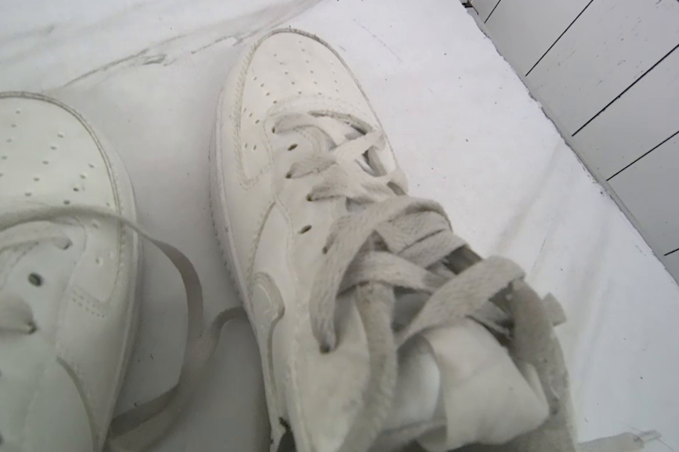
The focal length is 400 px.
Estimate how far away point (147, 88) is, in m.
0.229
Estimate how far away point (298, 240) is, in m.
0.112
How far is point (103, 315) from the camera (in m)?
0.128
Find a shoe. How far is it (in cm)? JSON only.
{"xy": [417, 379], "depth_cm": 7.4}
